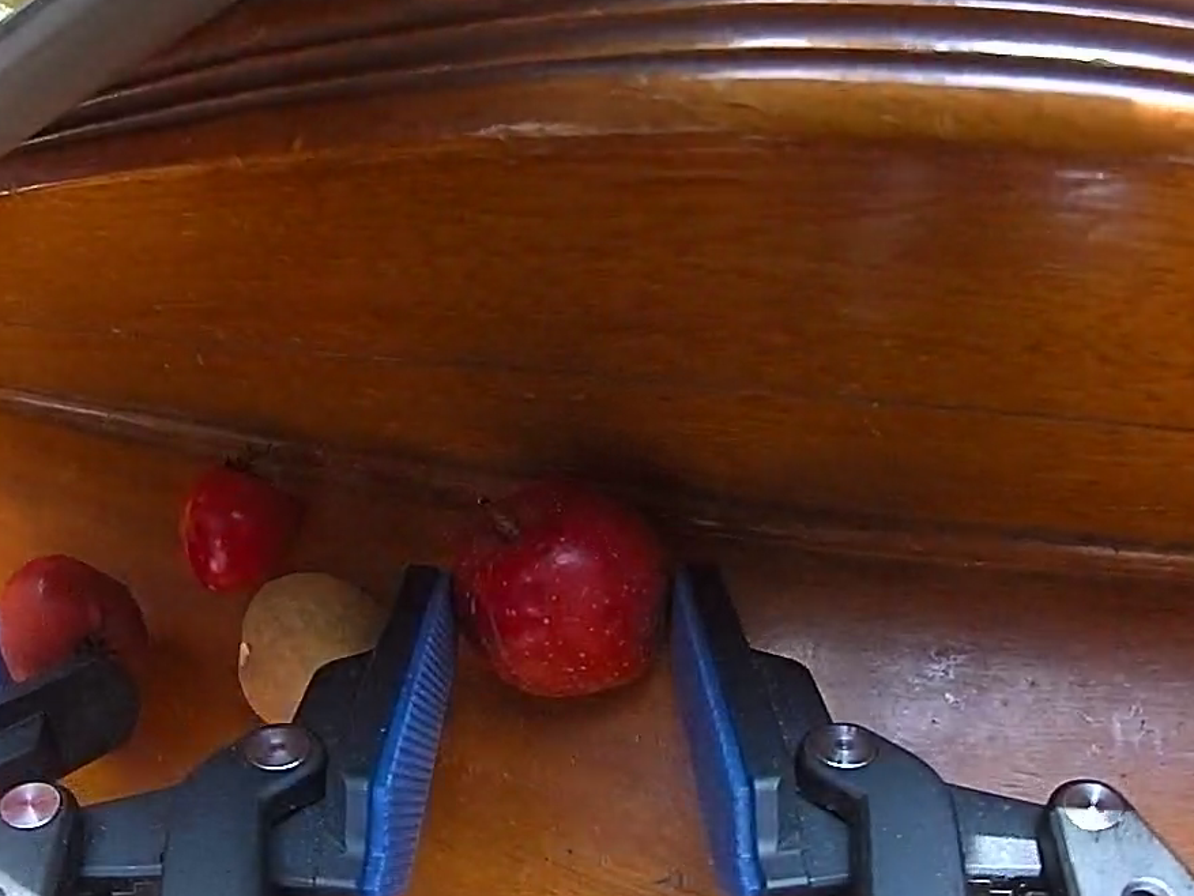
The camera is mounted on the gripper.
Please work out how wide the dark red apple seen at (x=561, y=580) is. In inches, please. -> Something like 1.1 in.
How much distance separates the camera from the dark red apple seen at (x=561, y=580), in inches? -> 4.2 in.
